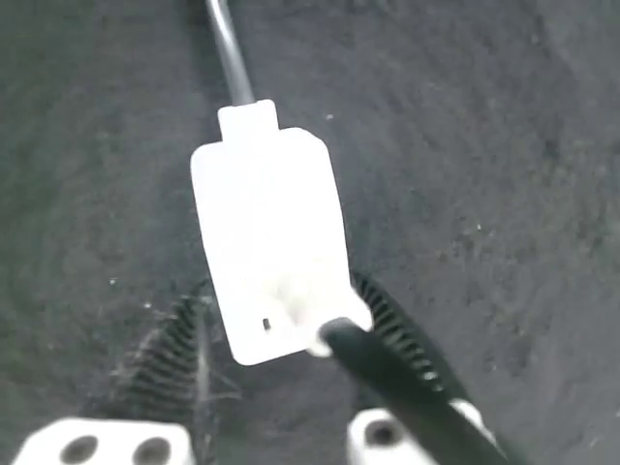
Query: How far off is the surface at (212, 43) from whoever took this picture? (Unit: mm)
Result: 93 millimeters.
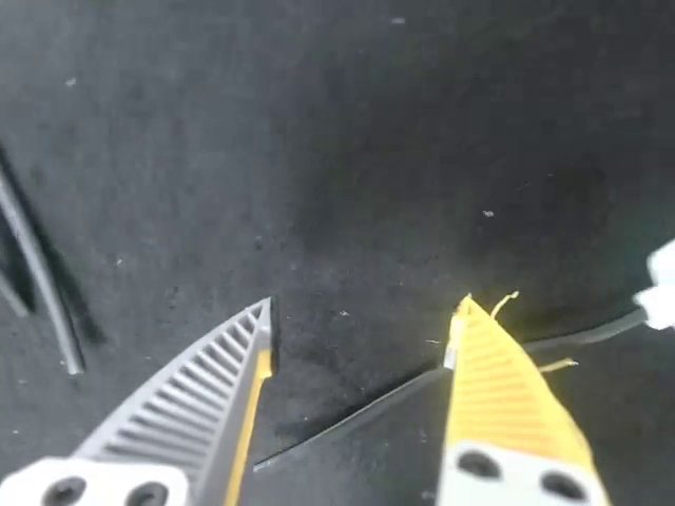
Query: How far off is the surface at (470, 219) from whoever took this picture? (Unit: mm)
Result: 138 millimeters.
